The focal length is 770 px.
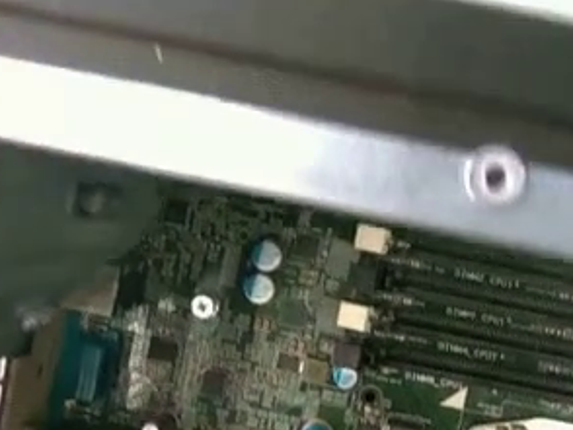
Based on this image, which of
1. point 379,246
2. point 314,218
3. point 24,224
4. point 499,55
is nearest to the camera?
point 499,55

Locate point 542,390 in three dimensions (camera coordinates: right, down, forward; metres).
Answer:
(0.071, 0.049, 0.206)

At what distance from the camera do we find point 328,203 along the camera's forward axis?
64 millimetres

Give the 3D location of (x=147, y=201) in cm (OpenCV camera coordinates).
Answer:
(-2.9, -0.3, 16.6)

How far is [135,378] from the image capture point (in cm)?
22.1

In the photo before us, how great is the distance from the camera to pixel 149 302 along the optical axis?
0.723 feet

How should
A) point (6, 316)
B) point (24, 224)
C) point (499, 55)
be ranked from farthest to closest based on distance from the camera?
point (6, 316) → point (24, 224) → point (499, 55)

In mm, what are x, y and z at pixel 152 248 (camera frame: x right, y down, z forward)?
(-37, 9, 220)

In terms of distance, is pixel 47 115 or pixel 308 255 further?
pixel 308 255

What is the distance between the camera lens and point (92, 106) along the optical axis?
2.58 inches

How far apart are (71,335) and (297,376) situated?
0.06 meters

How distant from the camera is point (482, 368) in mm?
208

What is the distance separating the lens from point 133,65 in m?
0.07

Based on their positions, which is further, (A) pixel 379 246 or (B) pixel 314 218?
(B) pixel 314 218

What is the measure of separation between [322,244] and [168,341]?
51 millimetres

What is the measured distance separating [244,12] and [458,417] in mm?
172

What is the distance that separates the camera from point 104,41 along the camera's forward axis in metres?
0.07

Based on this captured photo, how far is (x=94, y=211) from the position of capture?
0.444 feet

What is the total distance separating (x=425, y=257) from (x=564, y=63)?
0.498 feet

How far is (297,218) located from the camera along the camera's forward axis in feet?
0.71

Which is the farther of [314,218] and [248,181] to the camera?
[314,218]
